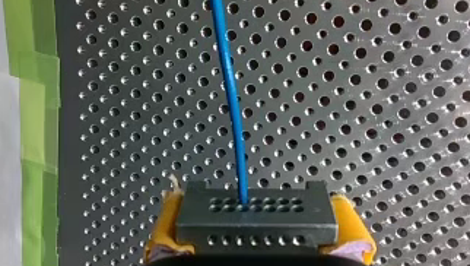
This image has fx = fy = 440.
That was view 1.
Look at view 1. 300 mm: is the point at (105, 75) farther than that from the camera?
yes
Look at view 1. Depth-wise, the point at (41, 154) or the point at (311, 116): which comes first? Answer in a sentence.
The point at (311, 116) is nearer the lens.
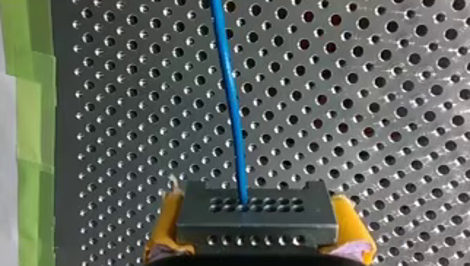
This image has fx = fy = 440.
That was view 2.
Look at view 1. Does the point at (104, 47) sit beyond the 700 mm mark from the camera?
no
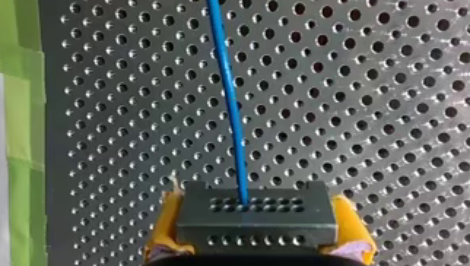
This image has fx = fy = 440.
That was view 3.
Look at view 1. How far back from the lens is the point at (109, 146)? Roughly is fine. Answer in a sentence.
It's roughly 409 mm from the lens.
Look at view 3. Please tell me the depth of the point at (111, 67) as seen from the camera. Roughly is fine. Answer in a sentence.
Its depth is about 375 mm.
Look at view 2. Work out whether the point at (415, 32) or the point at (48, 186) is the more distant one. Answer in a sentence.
That's the point at (48, 186).
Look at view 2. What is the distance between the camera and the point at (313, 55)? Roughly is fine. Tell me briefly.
About 335 mm.
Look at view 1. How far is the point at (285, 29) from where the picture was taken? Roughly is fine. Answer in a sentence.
The camera is 335 mm from the point at (285, 29).
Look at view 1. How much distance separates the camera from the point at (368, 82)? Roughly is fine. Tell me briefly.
Around 331 mm.
